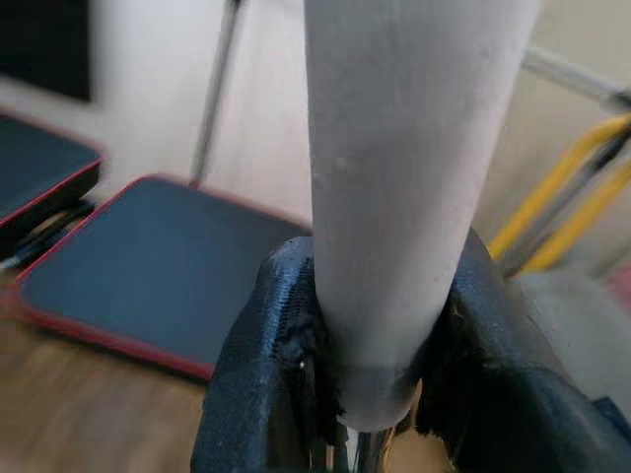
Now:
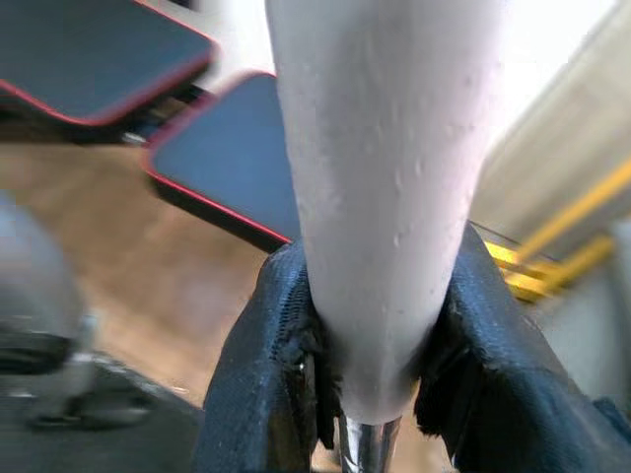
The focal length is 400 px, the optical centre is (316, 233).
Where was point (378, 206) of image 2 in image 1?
moved
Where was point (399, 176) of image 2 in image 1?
moved
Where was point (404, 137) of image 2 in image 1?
moved
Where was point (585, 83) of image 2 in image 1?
hidden
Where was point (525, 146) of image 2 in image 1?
hidden
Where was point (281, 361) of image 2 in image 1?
on the gripper
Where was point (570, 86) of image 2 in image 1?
hidden
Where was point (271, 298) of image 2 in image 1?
on the gripper
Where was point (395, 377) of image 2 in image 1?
on the gripper
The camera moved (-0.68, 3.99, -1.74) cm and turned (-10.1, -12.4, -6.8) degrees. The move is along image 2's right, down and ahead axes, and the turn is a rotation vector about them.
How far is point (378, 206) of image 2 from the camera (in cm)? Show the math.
Match in image 1: it moved, so can't triangulate
Depth ≈ 5.7 cm
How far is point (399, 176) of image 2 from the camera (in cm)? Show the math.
Match in image 1: it moved, so can't triangulate
Depth ≈ 5.8 cm
